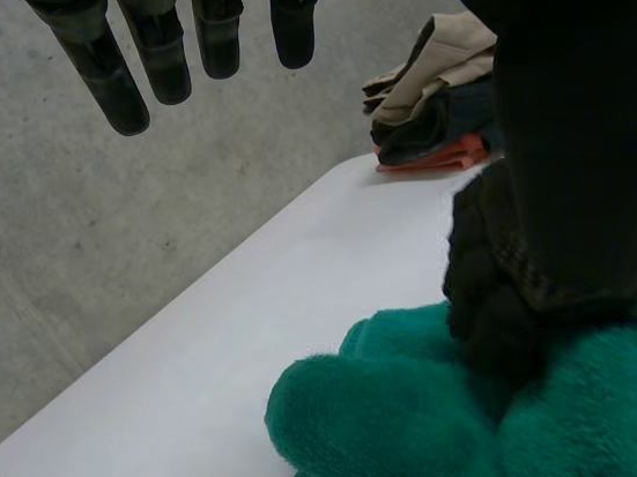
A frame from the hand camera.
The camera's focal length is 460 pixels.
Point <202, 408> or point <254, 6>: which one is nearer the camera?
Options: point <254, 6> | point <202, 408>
point <202, 408>

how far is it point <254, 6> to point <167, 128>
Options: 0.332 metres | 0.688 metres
0.332 metres

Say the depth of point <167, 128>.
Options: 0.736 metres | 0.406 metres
0.736 metres

